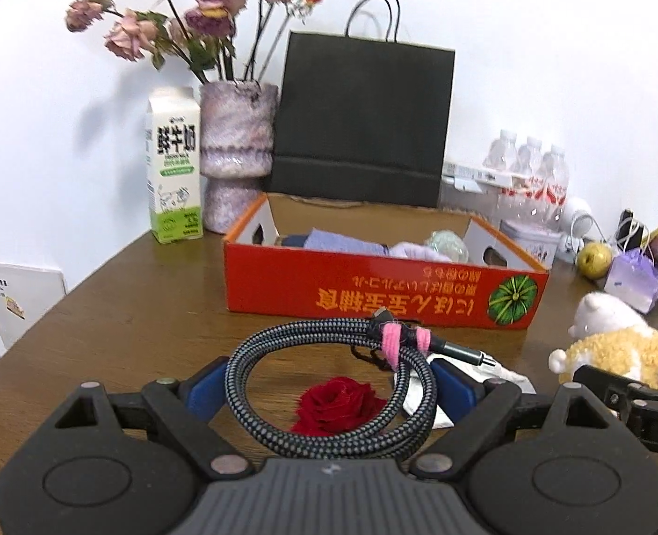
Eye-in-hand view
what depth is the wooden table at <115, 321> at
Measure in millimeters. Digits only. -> 290
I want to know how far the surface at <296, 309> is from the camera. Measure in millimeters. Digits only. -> 325
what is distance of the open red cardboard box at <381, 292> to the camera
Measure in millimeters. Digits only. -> 318
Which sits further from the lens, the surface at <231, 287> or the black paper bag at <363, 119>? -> black paper bag at <363, 119>
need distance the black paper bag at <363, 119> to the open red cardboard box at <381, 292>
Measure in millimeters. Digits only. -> 288
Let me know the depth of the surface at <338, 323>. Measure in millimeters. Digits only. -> 162
